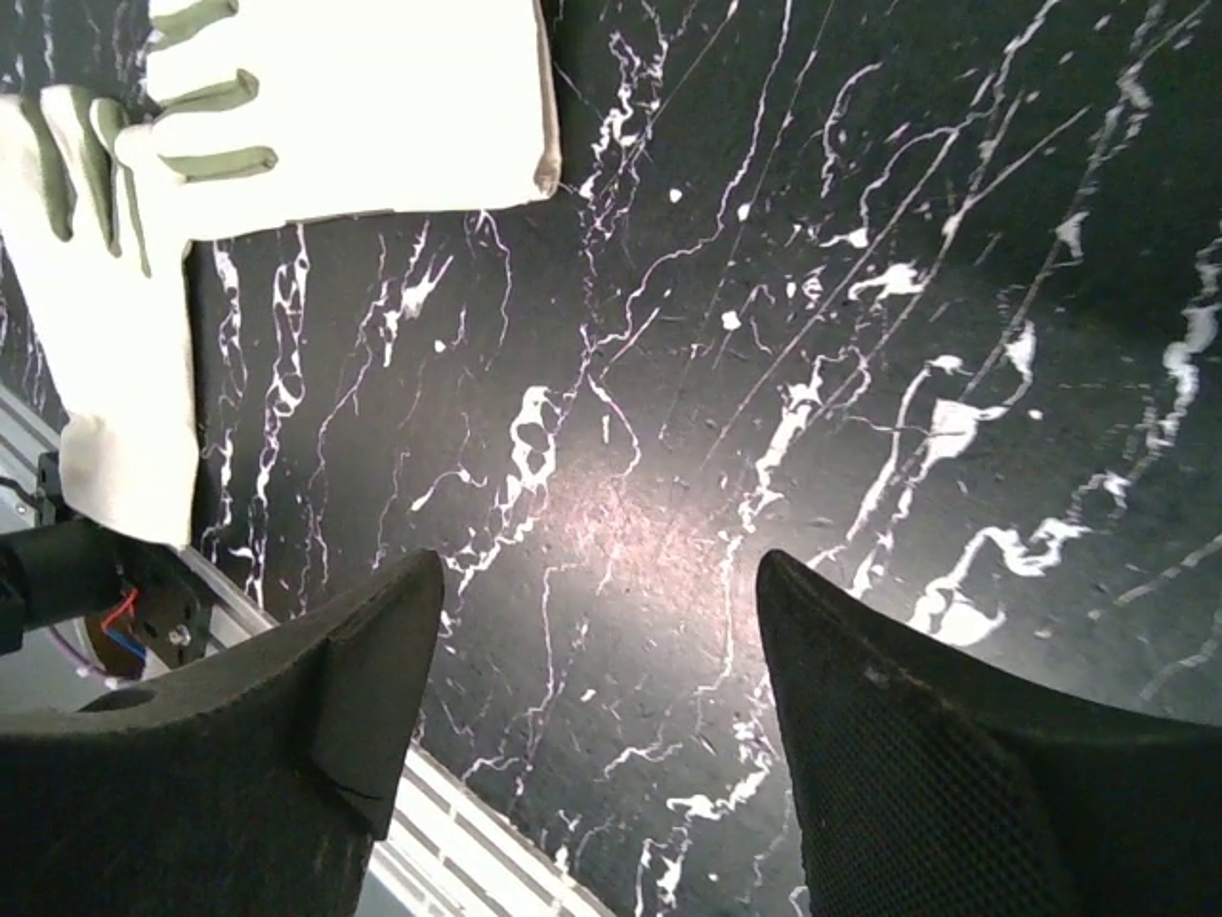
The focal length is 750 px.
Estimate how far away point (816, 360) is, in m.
0.246
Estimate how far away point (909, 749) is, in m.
0.075
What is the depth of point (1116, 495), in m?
0.209
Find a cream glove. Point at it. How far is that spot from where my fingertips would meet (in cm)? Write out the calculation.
Where the fingertips would meet: at (599, 565), depth ≈ 14.9 cm
Cream glove: at (104, 291), depth ≈ 44.3 cm
Ahead = object depth − fingertip depth = 44.3 − 14.9 = 29.4 cm
Right of the fingertips ≈ -30.2 cm
Down from the fingertips ≈ -12.5 cm
Total distance = √(ahead² + right² + down²) = √(29.4² + (-30.2)² + (-12.5)²) = 44.0 cm
